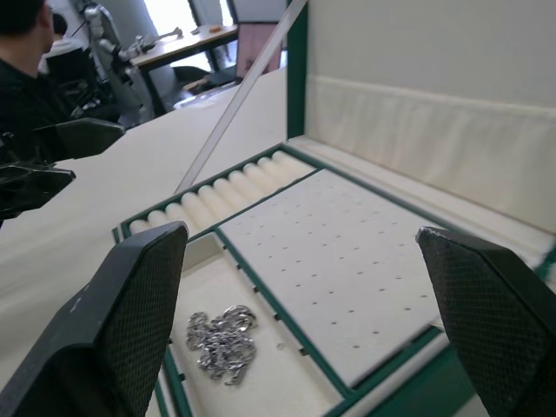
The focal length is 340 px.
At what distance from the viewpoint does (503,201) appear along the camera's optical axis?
17.3cm

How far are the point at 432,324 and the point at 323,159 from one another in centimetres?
16.1

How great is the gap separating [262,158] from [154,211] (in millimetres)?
103

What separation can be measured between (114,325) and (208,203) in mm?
214

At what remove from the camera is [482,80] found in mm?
169

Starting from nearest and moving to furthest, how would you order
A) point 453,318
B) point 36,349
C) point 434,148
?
1. point 36,349
2. point 453,318
3. point 434,148

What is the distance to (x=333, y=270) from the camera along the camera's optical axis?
0.176 m

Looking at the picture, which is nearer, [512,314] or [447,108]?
[512,314]

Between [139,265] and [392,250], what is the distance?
0.137 m

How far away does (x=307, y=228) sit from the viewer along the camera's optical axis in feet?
0.687

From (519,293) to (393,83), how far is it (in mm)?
185

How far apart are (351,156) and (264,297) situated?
0.455ft

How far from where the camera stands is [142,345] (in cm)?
6.7

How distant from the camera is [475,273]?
7.4 cm

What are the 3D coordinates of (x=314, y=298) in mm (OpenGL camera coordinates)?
(17, -44, -167)

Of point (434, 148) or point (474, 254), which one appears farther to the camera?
point (434, 148)

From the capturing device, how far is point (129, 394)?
0.062 meters

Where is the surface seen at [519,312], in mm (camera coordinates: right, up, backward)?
(44, -19, -61)

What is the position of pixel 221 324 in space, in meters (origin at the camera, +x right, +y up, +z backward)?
(-0.031, -0.063, -0.184)

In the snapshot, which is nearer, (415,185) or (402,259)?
(402,259)

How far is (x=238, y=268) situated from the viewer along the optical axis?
207 millimetres

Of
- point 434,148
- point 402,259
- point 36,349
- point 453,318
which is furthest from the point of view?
point 434,148

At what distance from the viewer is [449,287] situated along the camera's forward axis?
0.085m
